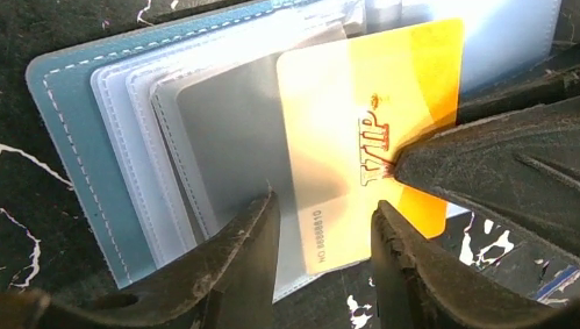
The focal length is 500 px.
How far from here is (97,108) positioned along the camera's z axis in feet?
0.392

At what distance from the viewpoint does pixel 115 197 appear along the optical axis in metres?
0.134

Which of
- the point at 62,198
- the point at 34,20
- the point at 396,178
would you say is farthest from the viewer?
the point at 396,178

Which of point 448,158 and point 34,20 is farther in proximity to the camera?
point 448,158

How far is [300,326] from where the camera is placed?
8.24 inches

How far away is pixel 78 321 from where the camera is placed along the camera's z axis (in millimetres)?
42

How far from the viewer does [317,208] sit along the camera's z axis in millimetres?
159

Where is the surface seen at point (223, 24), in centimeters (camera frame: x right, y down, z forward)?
(-1.6, -3.4, 12.3)

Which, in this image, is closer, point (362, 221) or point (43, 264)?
point (43, 264)

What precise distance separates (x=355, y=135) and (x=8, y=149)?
8.9 centimetres

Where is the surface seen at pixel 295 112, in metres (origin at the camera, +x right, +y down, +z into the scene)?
(0.002, -0.015, 0.139)

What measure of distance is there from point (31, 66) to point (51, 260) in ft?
0.184

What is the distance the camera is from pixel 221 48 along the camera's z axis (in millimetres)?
124

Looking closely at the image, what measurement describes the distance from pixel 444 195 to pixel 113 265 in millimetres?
100

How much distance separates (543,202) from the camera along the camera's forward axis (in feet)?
0.489

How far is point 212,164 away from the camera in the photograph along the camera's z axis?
0.453 ft

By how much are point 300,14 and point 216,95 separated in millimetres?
30

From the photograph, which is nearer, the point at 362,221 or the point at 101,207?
the point at 101,207

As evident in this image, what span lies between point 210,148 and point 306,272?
2.47 inches

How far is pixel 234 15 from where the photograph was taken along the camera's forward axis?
0.123 metres

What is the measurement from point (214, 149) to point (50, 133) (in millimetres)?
39

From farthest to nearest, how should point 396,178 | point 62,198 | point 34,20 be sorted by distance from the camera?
1. point 396,178
2. point 62,198
3. point 34,20

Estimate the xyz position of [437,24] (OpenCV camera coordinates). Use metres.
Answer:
(0.041, -0.039, 0.136)
